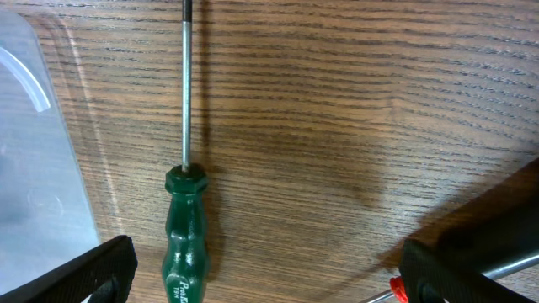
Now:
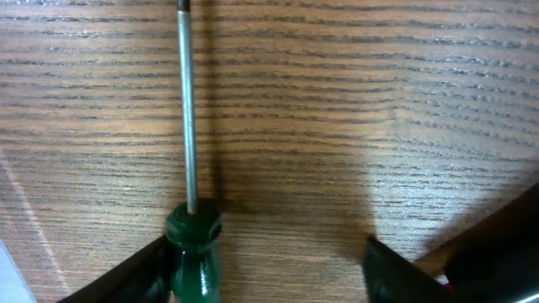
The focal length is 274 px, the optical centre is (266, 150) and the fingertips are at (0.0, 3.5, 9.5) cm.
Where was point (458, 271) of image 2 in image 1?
[445, 244]
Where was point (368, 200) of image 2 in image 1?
[369, 176]
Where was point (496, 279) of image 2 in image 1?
[474, 250]
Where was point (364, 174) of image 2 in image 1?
[366, 152]
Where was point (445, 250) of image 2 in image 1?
[437, 227]
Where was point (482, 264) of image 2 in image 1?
[465, 238]
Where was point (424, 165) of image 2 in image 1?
[417, 148]
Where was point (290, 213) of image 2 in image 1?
[303, 182]
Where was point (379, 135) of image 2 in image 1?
[379, 119]
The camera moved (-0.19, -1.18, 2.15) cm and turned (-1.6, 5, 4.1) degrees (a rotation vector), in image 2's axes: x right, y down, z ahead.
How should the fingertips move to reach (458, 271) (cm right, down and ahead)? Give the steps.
Match in image 1: (445, 244)
Lens distortion: small
Without the rotation = (445, 244) rotated by (1.6, -5, -4.1) degrees = (417, 220)
Disparity in y = 220 − 271 = -51 px
Pixels from centre = 220 − 150 = 70 px
Depth = (focal length × move down − pixels from centre × move ahead) / disparity = (274 × (-1.18) − 70 × 2.15) / (-51) = (-323.32 − 150.5) / (-51) = -473.82 / (-51) = 9.3 cm
Right of the camera = (x − centre x) × depth / focal length = (458 − 266) × 9.3 / 274 = 6.5 cm
Down from the camera = (y − centre y) × depth / focal length = (271 − 150) × 9.3 / 274 = 4.1 cm
From the fingertips = (right, down, depth) − fingertips = (6.5, 4.1, 9.3) − (0.0, 3.5, 9.5) = (6.5, 0.6, -0.2) cm
Between the fingers? no
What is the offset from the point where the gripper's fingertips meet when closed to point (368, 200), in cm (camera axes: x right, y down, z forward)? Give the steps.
Match in image 1: (369, 176)
Lens distortion: small
Without the rotation = (369, 176) rotated by (1.6, -5, -4.1) degrees = (344, 161)
Disparity in y = 161 − 200 = -39 px
Pixels from centre = 161 − 150 = 11 px
Depth = (focal length × move down − pixels from centre × move ahead) / disparity = (274 × (-1.18) − 11 × 2.15) / (-39) = (-323.32 − 23.65) / (-39) = -346.97 / (-39) = 8.9 cm
Right of the camera = (x − centre x) × depth / focal length = (368 − 266) × 8.9 / 274 = 3.3 cm
Down from the camera = (y − centre y) × depth / focal length = (200 − 150) × 8.9 / 274 = 1.6 cm
From the fingertips = (right, down, depth) − fingertips = (3.3, 1.6, 8.9) − (0.0, 3.5, 9.5) = (3.3, -1.9, -0.6) cm
Between the fingers? no
